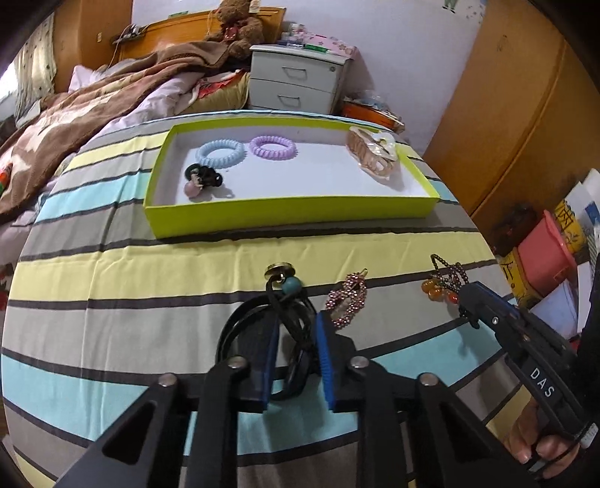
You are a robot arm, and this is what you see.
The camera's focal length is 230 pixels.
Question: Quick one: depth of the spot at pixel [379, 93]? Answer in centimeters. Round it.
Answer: Approx. 104 cm.

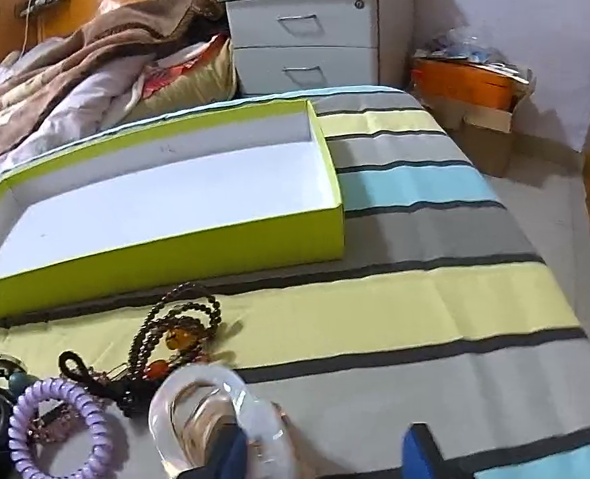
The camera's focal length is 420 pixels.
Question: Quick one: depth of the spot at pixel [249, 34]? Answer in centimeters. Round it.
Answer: Approx. 99 cm.

